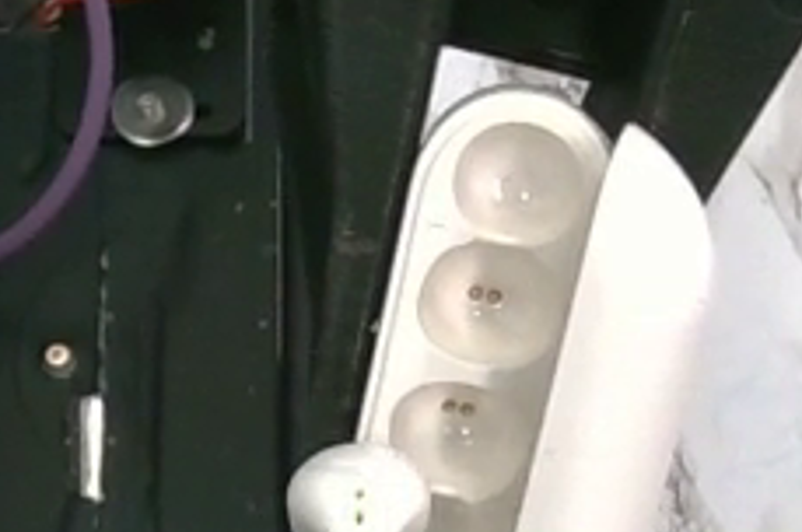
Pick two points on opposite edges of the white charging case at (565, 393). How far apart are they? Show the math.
Actual span ≈ 3.6 cm
Edge pixels: (377, 351), (678, 419)
Span in the image = sqrt((678 - 377)^2 + (419 - 351)^2) = 309 px
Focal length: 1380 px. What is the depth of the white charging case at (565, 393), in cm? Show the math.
Distance from the camera = focal length * actual span / span in the image = 1380 * 3.6 / 309 = 16.1 cm
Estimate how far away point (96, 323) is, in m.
0.480
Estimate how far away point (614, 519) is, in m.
0.154
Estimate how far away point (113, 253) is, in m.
0.489
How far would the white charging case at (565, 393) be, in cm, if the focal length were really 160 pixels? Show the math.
Distance from the camera = focal length * actual span / span in the image = 160 * 3.6 / 309 = 1.9 cm
